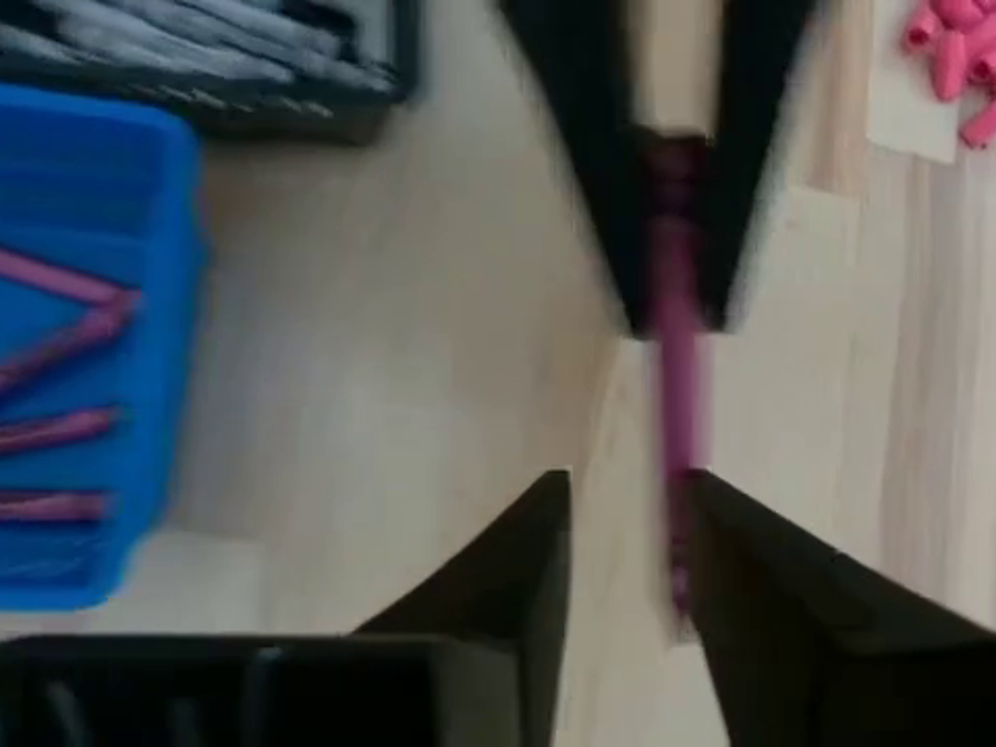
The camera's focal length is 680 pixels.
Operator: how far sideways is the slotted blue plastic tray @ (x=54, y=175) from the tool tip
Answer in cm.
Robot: left: 14.7 centimetres
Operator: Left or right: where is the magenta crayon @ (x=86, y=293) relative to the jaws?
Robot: left
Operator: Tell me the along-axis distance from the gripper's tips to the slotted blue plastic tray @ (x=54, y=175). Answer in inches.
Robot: about 3.5 inches
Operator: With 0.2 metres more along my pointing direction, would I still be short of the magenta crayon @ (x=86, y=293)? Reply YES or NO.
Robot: NO
